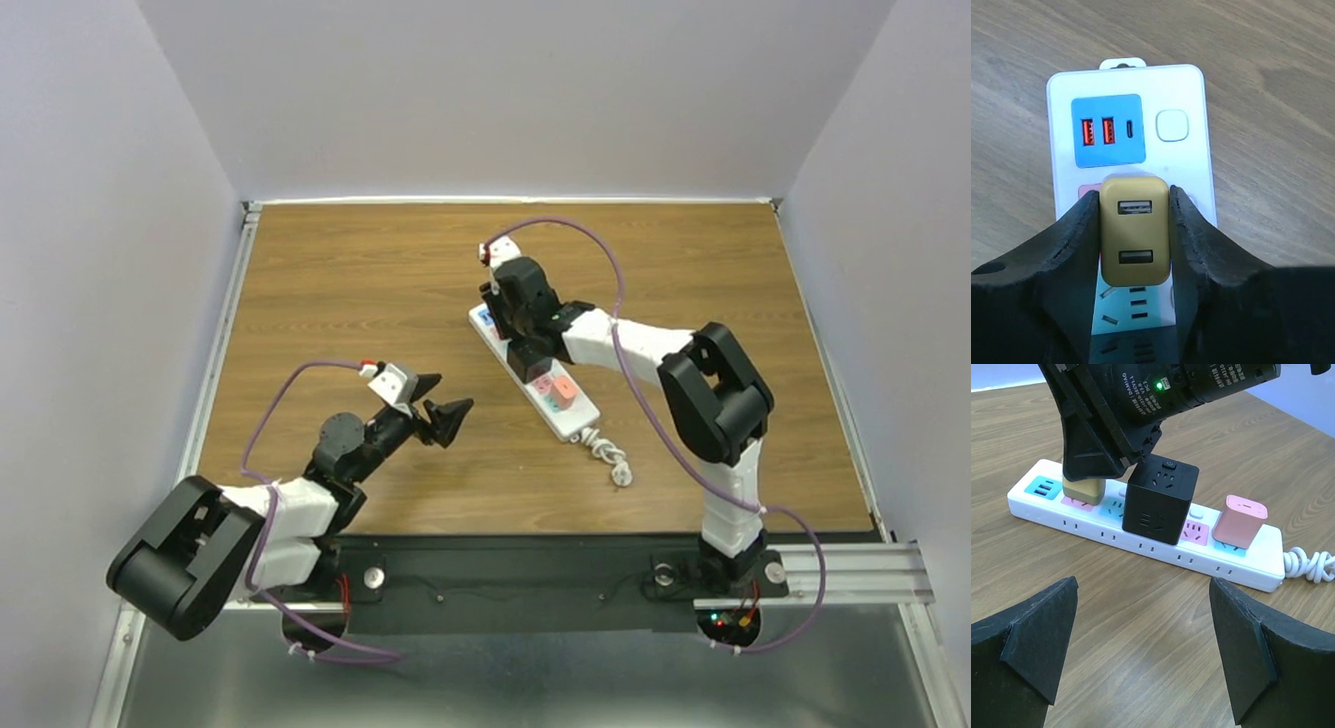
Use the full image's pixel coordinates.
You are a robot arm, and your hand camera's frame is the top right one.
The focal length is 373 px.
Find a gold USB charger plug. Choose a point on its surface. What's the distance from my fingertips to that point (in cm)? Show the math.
Where the fingertips would meet: pixel (1136, 197), depth ≈ 14.9 cm
Gold USB charger plug: pixel (1134, 232), depth ≈ 14.3 cm
Forward = object depth - fingertip depth = 14.3 - 14.9 = -0.6 cm
Right of the fingertips ≈ 0.0 cm
Down from the fingertips ≈ 1.3 cm
Straight-line distance = √(forward² + right² + down²) = √((-0.6)² + 0.0² + 1.3²) = 1.4 cm
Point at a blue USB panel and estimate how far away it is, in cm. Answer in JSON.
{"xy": [1110, 131], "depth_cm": 17.7}
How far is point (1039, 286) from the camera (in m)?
0.062
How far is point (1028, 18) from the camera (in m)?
0.207
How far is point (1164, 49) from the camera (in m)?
0.212
